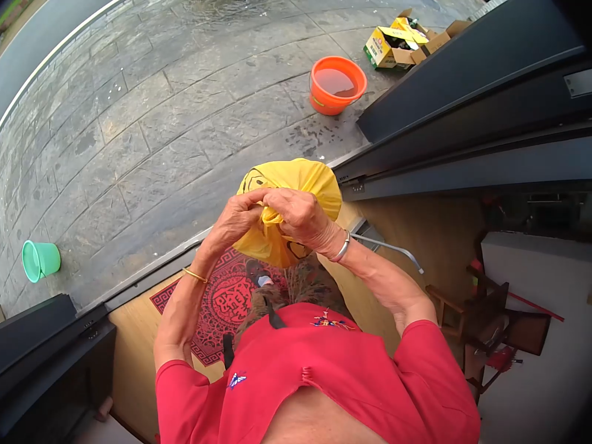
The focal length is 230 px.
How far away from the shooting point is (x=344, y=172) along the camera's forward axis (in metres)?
1.03

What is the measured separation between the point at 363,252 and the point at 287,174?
199mm

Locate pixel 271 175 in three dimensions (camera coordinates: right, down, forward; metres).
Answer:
(-0.046, -0.088, 0.430)

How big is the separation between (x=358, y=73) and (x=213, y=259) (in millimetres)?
1221

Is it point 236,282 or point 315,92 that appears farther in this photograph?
point 236,282

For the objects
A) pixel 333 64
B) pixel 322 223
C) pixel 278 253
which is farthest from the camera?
pixel 333 64

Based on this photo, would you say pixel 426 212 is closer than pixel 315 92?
No

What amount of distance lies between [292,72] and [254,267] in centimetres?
125.6

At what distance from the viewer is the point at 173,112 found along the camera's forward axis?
1159 millimetres

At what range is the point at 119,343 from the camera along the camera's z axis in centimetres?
108.5

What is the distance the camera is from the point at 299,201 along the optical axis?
1.038 feet

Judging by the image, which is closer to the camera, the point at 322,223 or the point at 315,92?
the point at 322,223

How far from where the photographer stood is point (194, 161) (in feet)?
3.88

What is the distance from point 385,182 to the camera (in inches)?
34.26

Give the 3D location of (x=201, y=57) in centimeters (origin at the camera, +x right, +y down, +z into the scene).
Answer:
(-63.0, -115.0, 118.6)

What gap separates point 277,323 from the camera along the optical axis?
0.39 metres

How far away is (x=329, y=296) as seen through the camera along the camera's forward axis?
1.916 ft

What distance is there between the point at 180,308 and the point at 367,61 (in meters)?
1.87

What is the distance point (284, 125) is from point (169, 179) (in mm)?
749

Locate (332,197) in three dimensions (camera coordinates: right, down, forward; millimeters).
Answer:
(75, -49, 462)

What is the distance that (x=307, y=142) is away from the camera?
127.7cm

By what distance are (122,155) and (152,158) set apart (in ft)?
0.83

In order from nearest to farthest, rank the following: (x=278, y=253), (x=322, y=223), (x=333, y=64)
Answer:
(x=322, y=223) < (x=278, y=253) < (x=333, y=64)
